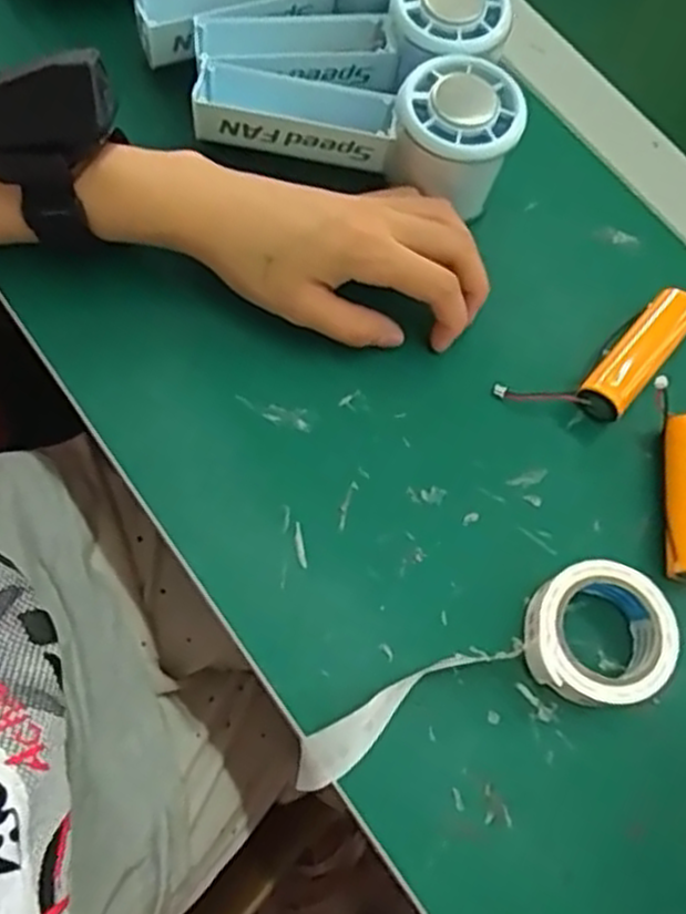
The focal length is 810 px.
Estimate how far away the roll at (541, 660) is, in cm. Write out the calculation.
Edge pixels: (299, 742), (679, 637)
Actual span ~ 15.7 cm
Apparent span = sqrt((679 - 299)**2 + (742 - 637)**2) = 394 px
Depth = focal length * actual span / apparent span = 810 * 15.7 / 394 = 32.3 cm
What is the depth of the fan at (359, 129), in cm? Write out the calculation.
Edge pixels: (204, 61), (510, 152)
Actual span ~ 15.3 cm
Apparent span = sqrt((510 - 204)**2 + (152 - 61)**2) = 319 px
Depth = focal length * actual span / apparent span = 810 * 15.3 / 319 = 38.8 cm
